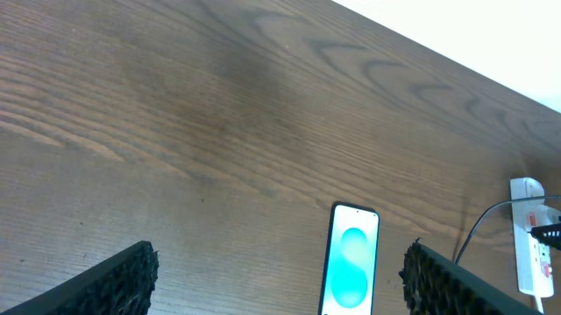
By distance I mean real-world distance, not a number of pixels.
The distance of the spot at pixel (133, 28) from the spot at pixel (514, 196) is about 695 mm.
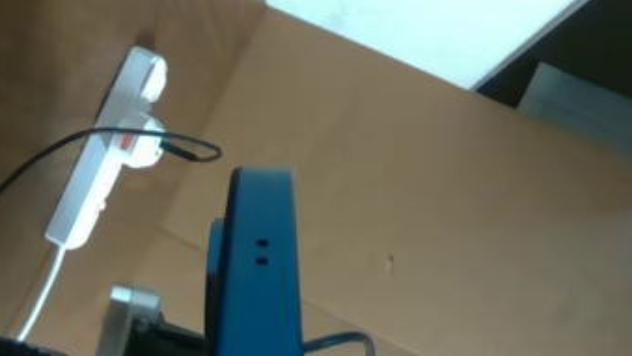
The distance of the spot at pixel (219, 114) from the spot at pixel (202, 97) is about 105 mm.
